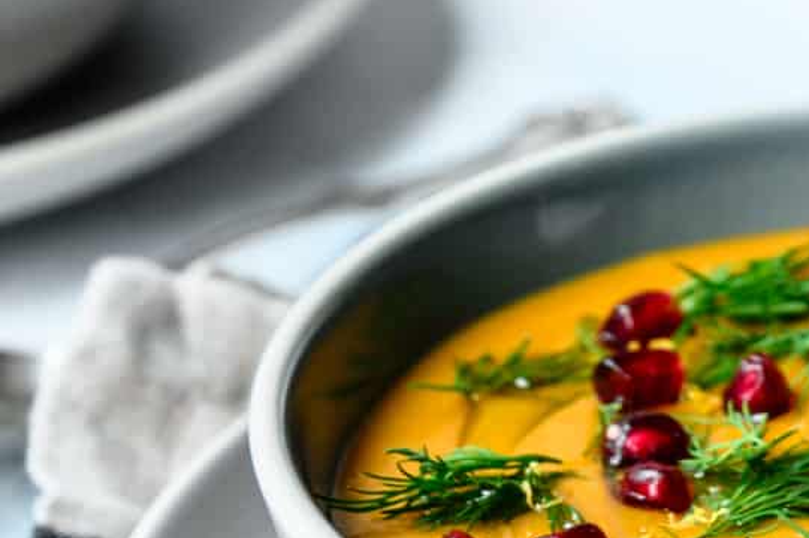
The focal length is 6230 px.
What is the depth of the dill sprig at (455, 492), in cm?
72.9
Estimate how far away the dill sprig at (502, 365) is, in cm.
76.3
